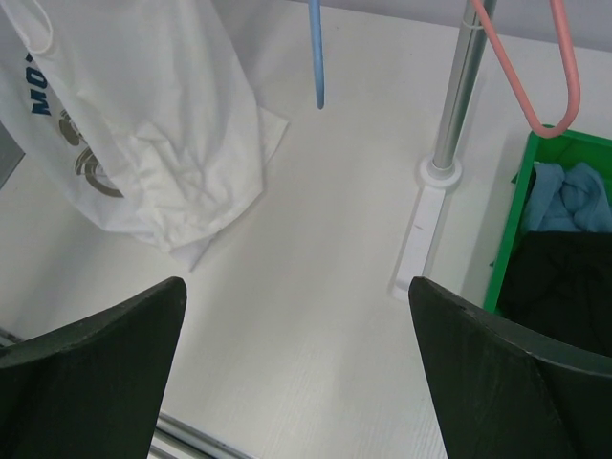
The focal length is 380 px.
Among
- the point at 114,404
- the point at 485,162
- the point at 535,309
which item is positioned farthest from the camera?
the point at 485,162

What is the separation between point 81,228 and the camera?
0.579 m

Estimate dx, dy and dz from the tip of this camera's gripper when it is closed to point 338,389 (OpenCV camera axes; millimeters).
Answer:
(43, 168, 298)

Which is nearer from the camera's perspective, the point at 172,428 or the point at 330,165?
the point at 172,428

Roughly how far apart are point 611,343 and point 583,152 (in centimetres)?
23.8

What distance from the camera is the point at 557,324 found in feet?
1.298

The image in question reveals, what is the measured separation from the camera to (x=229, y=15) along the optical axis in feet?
2.310

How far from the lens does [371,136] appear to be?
1.860 ft

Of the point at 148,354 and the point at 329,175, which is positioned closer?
the point at 148,354

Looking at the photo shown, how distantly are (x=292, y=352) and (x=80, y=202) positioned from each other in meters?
0.338

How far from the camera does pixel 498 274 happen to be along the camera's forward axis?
40.9cm

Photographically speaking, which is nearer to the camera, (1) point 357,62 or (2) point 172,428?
(2) point 172,428

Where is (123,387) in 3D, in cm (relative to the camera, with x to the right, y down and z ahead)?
(-4.8, 4.1, 9.7)

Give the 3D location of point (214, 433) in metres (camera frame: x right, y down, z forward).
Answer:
(-0.110, 0.243, 0.449)

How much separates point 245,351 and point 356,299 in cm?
15.6

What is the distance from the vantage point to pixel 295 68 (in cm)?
63.5

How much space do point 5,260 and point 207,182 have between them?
34.9 cm

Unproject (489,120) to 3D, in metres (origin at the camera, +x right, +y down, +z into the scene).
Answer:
(0.270, -0.165, 0.548)

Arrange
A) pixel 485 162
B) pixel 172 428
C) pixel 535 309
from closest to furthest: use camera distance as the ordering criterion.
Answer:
pixel 535 309 < pixel 172 428 < pixel 485 162

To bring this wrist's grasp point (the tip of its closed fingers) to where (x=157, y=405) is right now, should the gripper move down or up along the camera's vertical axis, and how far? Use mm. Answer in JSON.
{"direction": "down", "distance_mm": 36}

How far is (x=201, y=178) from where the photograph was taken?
0.538 metres

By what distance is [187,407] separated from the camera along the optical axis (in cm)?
46.3

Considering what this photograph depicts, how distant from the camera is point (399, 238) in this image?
1.652 ft

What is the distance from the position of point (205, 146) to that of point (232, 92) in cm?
10.4

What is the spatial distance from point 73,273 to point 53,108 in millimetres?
238

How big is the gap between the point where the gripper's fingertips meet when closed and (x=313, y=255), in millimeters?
363

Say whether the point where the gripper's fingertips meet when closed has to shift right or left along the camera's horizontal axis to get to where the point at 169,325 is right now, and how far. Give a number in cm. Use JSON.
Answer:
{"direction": "left", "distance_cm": 4.4}
